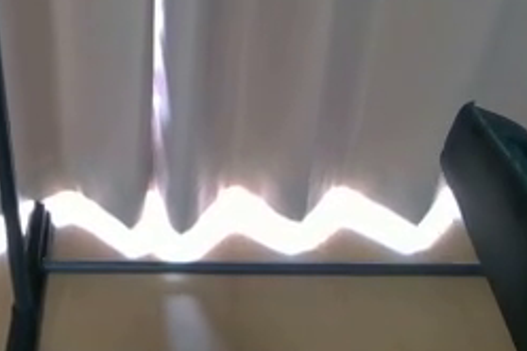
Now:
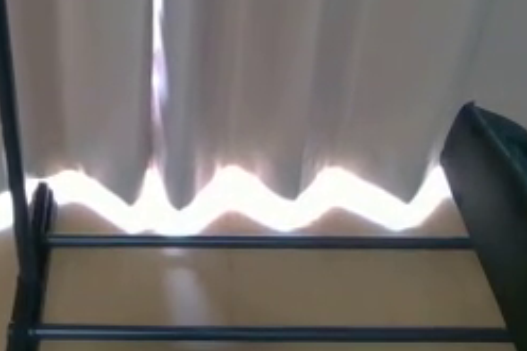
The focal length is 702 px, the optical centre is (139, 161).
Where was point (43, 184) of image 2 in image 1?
[40, 205]
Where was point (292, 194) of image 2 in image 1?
[298, 215]
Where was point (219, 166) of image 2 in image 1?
[223, 187]
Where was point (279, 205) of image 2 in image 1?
[285, 227]
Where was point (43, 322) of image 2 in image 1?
out of view
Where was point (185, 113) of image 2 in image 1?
[188, 132]
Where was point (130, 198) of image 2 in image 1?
[130, 221]
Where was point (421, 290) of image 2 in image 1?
[434, 318]
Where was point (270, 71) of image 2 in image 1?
[276, 90]
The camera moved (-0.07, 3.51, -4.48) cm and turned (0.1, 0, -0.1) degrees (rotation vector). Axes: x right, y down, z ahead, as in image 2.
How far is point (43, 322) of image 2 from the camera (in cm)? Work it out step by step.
Match in image 1: out of view, so can't triangulate
Estimated depth ≈ 98.8 cm
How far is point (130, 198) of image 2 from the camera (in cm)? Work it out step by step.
Match in image 1: (130, 221)
Lens distortion: small
Without the rotation = (130, 221) rotated by (-0.1, 0, 0.1) degrees = (130, 222)
Disparity in y = 222 - 198 = 24 px
Pixels from centre = 222 - 161 = 61 px
Depth = (focal length · move down - pixels from centre · move ahead) / disparity = (702 · 3.51 - 61 · (-4.48)) / 24 = (2464.02 - (-273.28)) / 24 = 2737.3 / 24 = 114.1 cm
